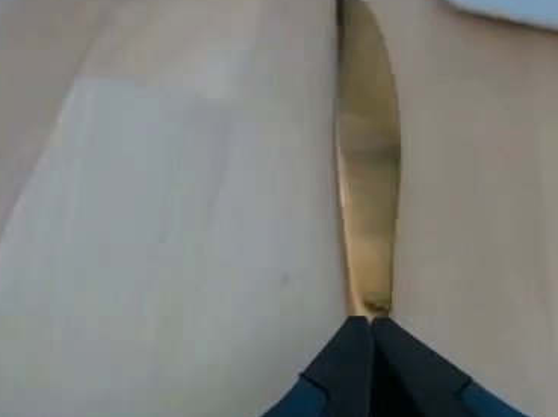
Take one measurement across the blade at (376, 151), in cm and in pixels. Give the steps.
Actual size ≈ 1.8 cm
Edges: (337, 151), (399, 151)
Apparent size = 399 - 337 = 62 px
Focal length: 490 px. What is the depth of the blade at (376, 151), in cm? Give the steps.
Depth = focal length · actual size / apparent size = 490 · 1.8 / 62 = 14.2 cm
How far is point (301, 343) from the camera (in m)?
0.118
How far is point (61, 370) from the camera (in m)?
0.107
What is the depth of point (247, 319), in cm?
11.8
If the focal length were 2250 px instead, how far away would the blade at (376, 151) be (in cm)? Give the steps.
Depth = focal length · actual size / apparent size = 2250 · 1.8 / 62 = 65.3 cm
